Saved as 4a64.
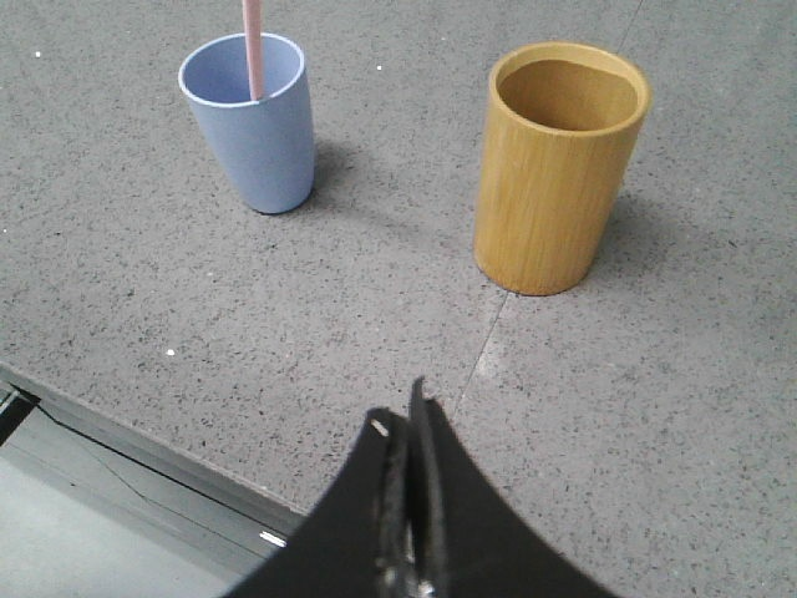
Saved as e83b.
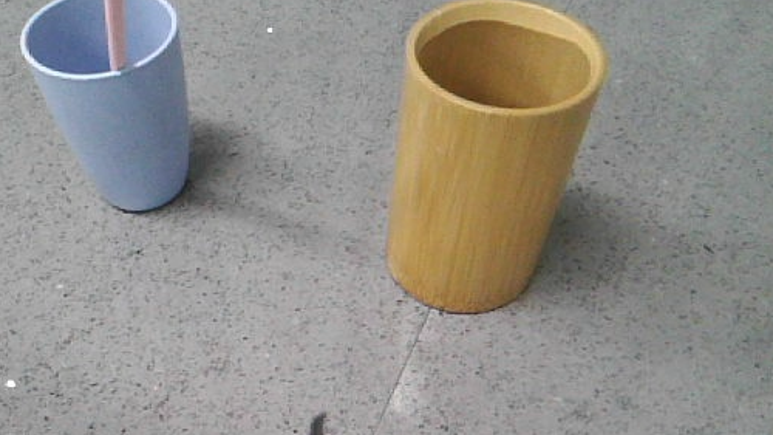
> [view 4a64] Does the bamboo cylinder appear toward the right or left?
right
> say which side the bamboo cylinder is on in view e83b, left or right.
right
